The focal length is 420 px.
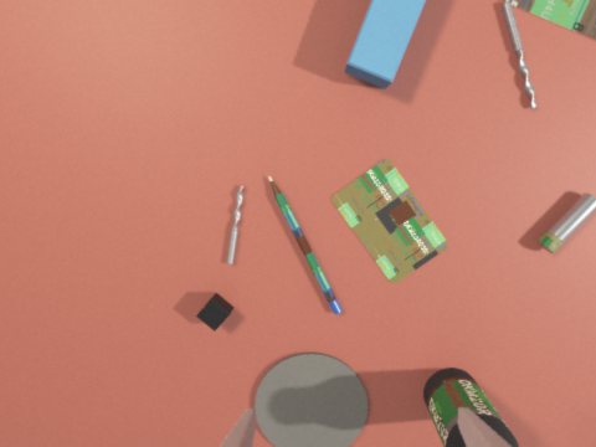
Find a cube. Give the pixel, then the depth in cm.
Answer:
(215, 312), 32.5 cm

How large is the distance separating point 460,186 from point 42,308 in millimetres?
346

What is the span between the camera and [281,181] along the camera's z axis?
0.326 meters

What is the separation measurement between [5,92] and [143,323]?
20.3 centimetres

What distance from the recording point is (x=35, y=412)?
36.7 centimetres

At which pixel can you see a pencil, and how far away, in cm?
(306,248), 32.6 cm

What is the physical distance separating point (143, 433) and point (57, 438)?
0.241 ft

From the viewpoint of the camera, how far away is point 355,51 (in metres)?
0.279

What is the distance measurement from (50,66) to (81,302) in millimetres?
182

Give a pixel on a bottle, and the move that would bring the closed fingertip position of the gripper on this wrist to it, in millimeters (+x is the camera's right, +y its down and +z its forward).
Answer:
(456,394), offset (100, 71, 186)

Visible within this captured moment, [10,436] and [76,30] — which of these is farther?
[10,436]

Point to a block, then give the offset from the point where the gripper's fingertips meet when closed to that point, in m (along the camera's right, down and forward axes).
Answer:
[383, 40], offset (0.040, -0.176, 0.158)

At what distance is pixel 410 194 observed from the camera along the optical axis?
0.321 meters

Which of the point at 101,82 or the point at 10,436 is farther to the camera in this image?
the point at 10,436

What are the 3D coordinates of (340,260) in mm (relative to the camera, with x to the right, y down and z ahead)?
(34, 29, 333)

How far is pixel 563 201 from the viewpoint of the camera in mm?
317

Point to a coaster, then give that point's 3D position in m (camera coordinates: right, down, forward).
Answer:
(311, 402), at (0.011, 0.148, 0.349)

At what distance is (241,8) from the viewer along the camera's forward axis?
0.308m

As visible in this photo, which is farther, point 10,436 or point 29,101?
point 10,436

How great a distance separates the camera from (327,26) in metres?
0.307

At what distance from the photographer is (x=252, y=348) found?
13.70 inches

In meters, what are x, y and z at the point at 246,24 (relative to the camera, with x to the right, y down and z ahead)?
(-0.037, -0.145, 0.310)

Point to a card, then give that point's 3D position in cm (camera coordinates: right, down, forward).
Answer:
(390, 221), at (7.2, -0.1, 32.5)
